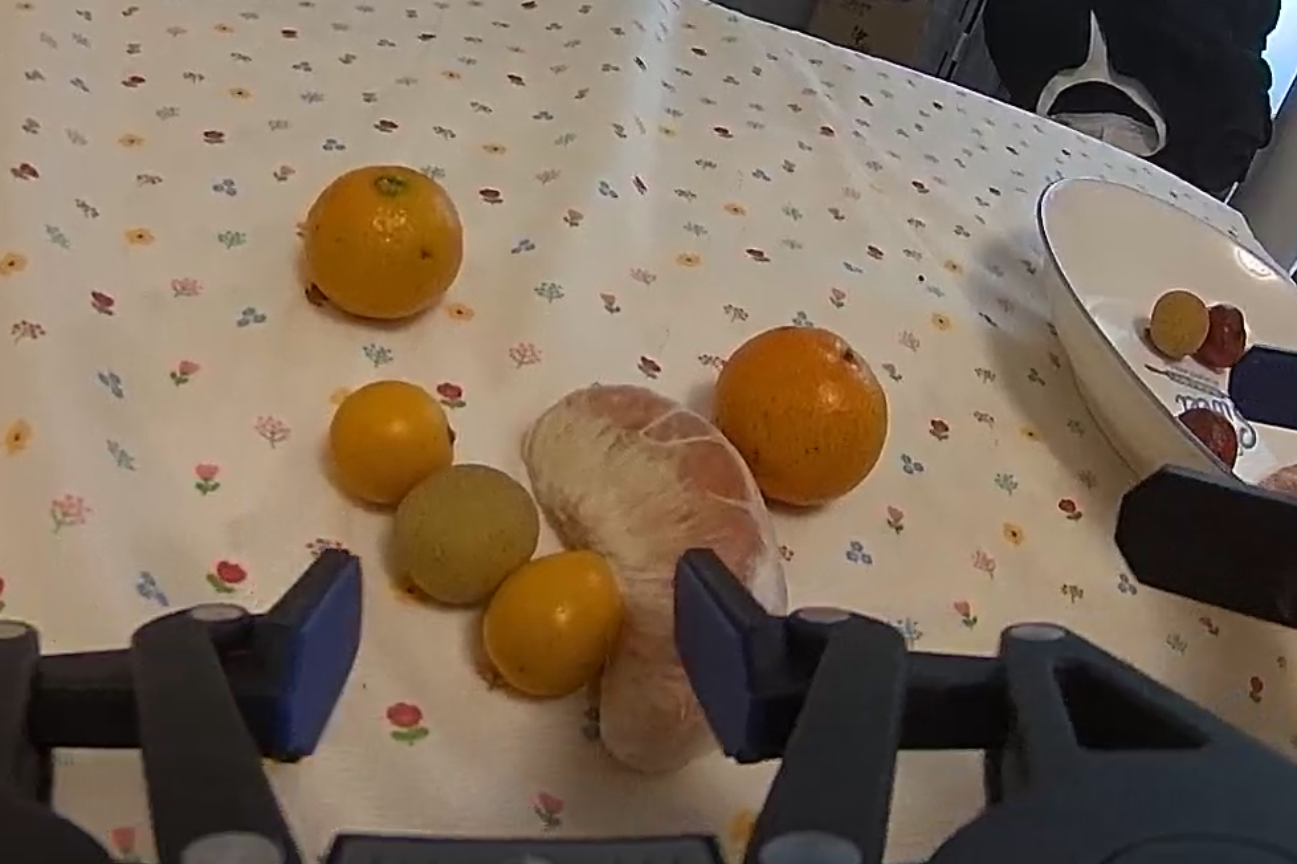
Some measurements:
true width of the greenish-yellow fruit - 2.8 cm
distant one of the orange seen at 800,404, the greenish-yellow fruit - the orange
